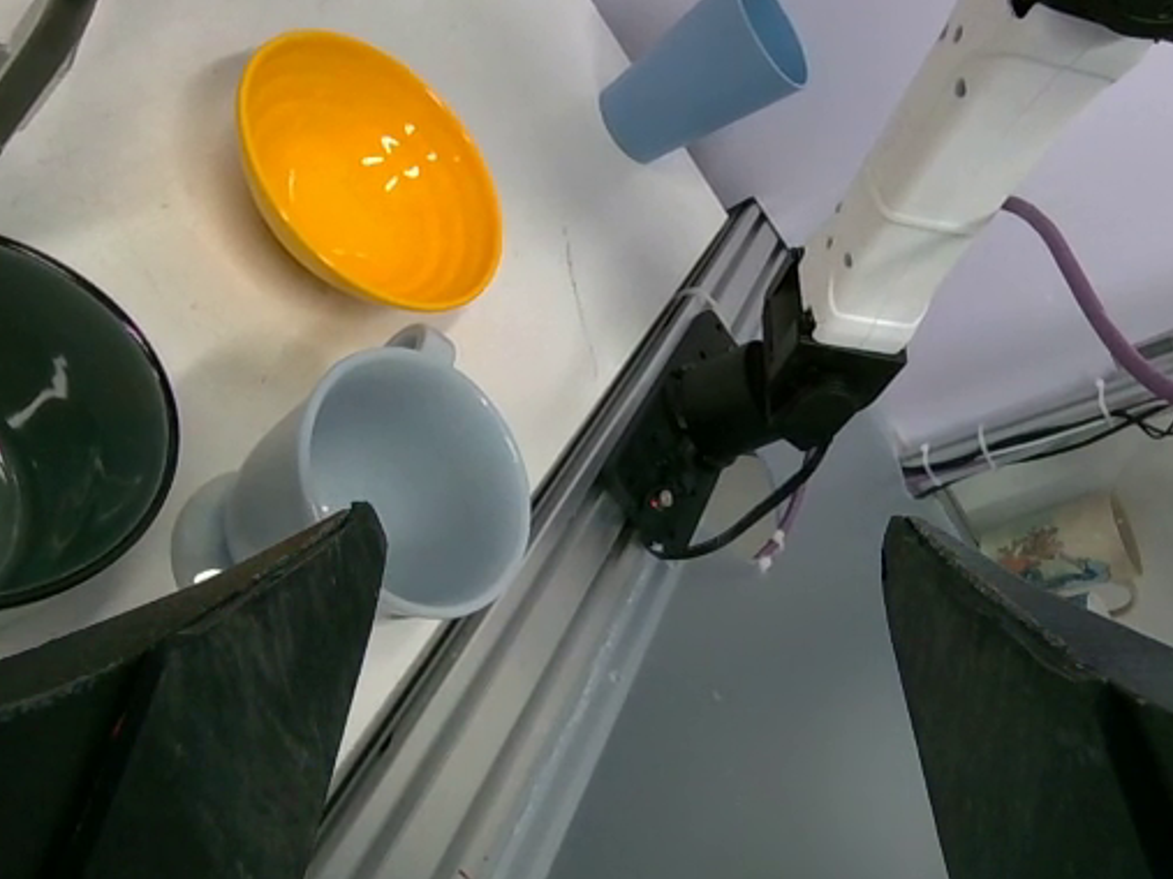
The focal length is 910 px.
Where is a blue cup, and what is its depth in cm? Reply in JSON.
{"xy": [727, 58], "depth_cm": 57.0}
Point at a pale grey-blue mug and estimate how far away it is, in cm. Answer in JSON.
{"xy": [399, 433], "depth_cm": 31.2}
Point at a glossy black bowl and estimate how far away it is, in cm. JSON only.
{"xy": [54, 426], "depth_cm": 24.7}
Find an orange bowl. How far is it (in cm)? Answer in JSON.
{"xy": [369, 174], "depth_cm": 41.0}
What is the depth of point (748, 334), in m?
0.697
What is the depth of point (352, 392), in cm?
28.4
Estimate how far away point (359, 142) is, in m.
0.406
